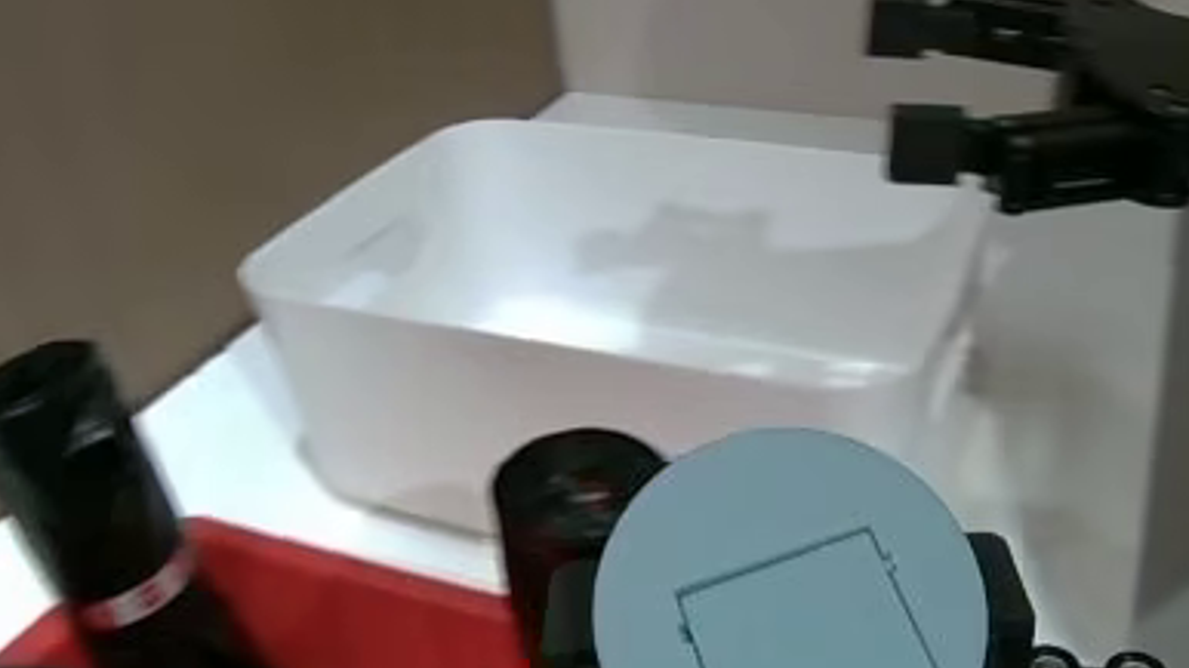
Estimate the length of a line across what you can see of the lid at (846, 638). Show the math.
True span ≈ 5.1 cm
Edges: (592, 638), (987, 638)
Apparent span = 987 − 592 = 395 px
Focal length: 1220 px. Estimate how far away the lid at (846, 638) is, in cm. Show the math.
Depth = focal length × true span / apparent span = 1220 × 5.1 / 395 = 15.8 cm
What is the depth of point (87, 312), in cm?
59.1
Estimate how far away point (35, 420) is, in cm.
33.8
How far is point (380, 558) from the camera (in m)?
0.520
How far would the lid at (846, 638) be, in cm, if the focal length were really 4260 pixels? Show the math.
Depth = focal length × true span / apparent span = 4260 × 5.1 / 395 = 55.0 cm
